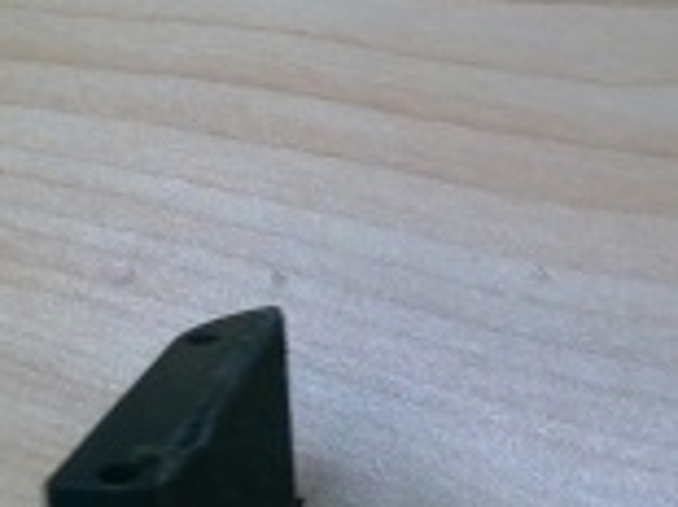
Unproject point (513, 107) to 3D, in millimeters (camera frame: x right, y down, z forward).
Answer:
(25, -21, 135)

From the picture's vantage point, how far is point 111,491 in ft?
0.211

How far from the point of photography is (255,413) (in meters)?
0.082

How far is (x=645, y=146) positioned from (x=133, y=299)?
71 mm

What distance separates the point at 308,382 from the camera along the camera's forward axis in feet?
0.375

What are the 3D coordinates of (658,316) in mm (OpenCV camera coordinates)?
(39, 8, 113)

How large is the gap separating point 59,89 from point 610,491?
9.6 centimetres

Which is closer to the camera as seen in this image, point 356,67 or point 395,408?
point 395,408

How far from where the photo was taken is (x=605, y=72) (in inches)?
5.38

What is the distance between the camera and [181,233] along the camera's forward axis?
0.129 meters

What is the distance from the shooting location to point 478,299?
11.8 cm

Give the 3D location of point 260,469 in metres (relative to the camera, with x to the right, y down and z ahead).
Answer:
(-0.007, 0.019, 0.083)

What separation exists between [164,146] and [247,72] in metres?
0.017

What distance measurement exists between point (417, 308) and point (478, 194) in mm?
19

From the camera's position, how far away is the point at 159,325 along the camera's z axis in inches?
4.79

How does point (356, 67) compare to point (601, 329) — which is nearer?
point (601, 329)

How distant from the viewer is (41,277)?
12.8 cm

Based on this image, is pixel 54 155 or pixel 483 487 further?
pixel 54 155

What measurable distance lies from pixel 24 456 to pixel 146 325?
0.068 ft

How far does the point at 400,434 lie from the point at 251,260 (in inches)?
1.24

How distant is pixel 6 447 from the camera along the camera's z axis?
0.115 metres
